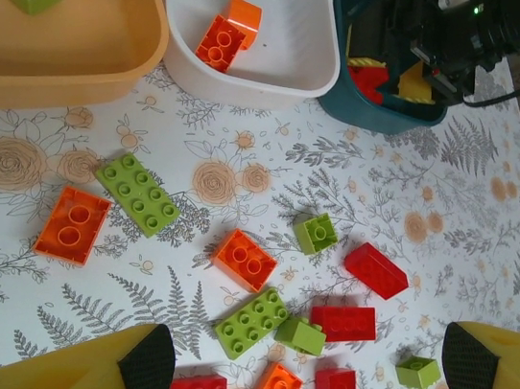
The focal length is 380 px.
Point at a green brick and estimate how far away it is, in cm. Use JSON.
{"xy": [126, 178], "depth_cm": 28.7}
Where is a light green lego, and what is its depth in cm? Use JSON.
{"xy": [315, 234], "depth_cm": 35.5}
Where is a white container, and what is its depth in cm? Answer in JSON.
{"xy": [290, 66], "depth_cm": 40.5}
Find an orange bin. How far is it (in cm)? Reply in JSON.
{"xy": [82, 52], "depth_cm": 29.4}
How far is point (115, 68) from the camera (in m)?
0.305
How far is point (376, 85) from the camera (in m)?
0.442
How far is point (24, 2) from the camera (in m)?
0.266
